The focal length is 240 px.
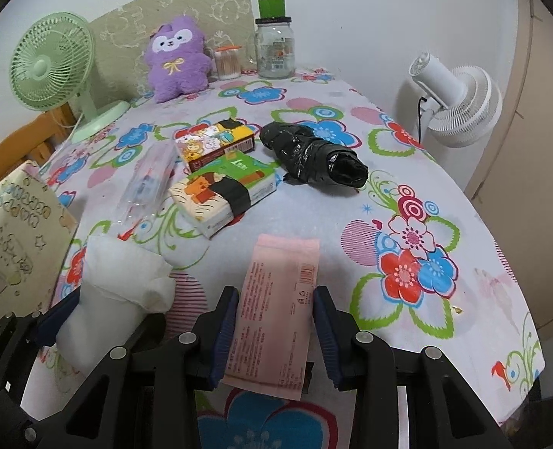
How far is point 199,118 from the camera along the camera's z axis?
31.3 cm

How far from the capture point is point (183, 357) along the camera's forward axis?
0.212 ft

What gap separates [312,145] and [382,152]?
0.094 m

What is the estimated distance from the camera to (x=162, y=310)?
109 millimetres

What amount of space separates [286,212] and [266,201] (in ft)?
0.066

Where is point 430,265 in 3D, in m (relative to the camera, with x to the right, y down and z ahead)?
(0.111, 0.028, 0.141)

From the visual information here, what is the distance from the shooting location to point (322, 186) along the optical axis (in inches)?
7.77

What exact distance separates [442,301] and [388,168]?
14.0 centimetres

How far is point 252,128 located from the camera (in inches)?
10.76

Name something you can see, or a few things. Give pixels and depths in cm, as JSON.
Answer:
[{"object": "pink packet", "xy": [277, 308], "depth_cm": 11.2}]

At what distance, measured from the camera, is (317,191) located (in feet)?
0.636

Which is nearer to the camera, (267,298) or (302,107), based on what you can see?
(267,298)

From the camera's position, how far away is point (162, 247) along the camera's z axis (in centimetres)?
16.5

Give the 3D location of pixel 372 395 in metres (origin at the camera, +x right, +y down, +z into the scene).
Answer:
(0.026, 0.046, 0.048)

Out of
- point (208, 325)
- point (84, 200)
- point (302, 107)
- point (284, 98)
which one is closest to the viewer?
point (208, 325)

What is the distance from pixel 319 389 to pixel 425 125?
0.699 m

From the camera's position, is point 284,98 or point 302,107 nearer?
point 302,107

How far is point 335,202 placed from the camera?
185 mm
